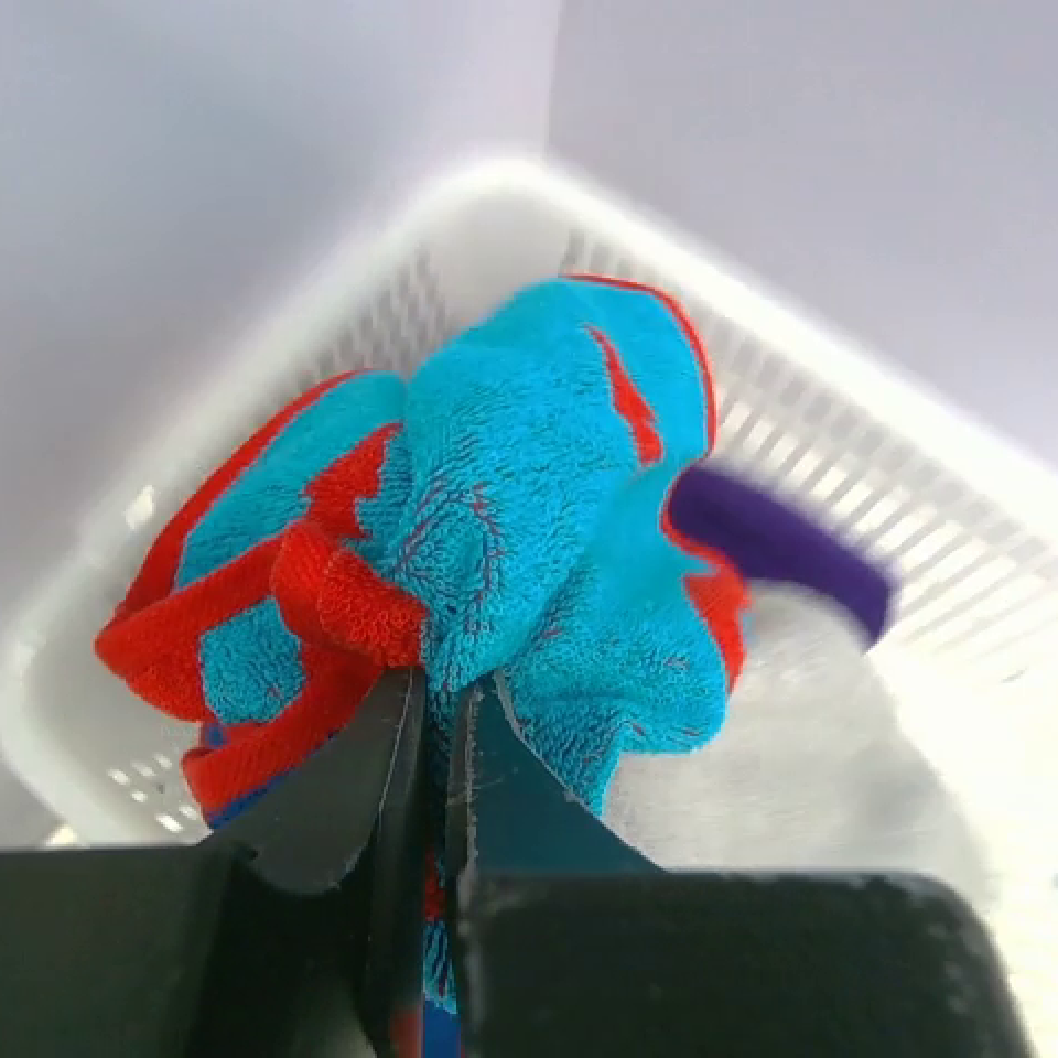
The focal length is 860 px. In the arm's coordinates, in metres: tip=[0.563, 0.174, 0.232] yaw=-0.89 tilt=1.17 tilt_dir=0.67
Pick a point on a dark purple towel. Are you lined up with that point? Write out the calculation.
Dark purple towel: pixel (730, 516)
Going straight down, the gripper lands at: (445, 678)
Gap right in the image: about 0.102 m
Gap up in the image: about 0.086 m
Image right, in the arm's axes = (cos(yaw), sin(yaw)) = (cos(-0.89), sin(-0.89)) = (0.629, -0.777)
Image up, in the arm's axes = (-sin(yaw), cos(yaw)) = (0.777, 0.629)
Move = gap right * image right + gap up * image up = 0.102 * (0.629, -0.777) + 0.086 * (0.777, 0.629) = (0.131, -0.025) m
New position = tip + move = (0.563, 0.174) + (0.131, -0.025) = (0.694, 0.149) m
Distance to move = sqrt(0.131^2 + (-0.025)^2) = 0.133 m
Lined up (within 0.02 m)? 0.133 >= 0.02, so no
